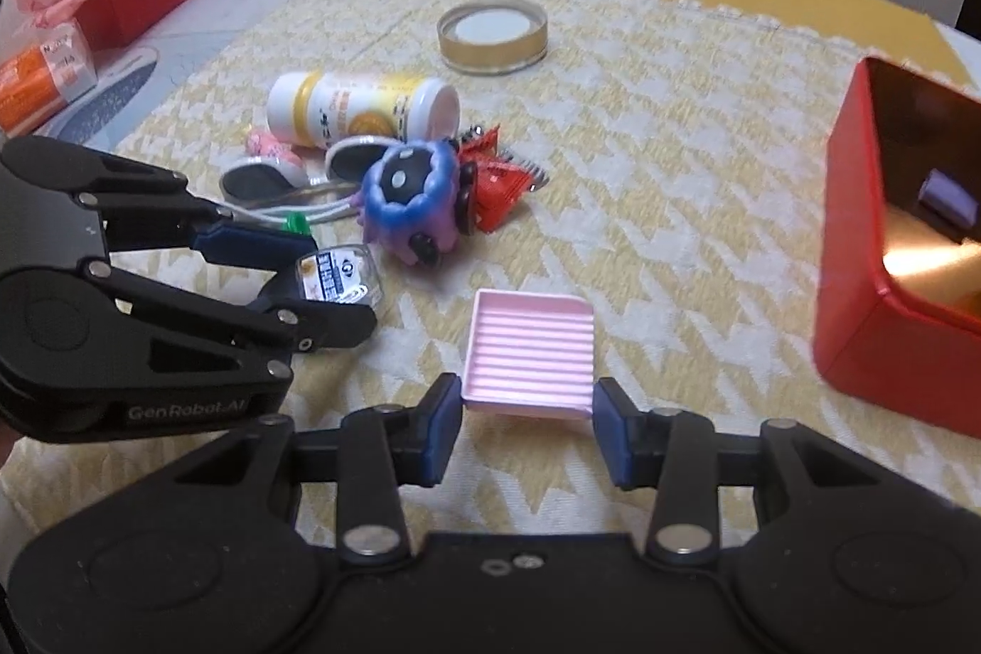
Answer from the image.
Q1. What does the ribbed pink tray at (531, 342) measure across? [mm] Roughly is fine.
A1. The ribbed pink tray at (531, 342): about 39 millimetres.

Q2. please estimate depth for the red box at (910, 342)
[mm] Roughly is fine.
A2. Estimated at 149 millimetres.

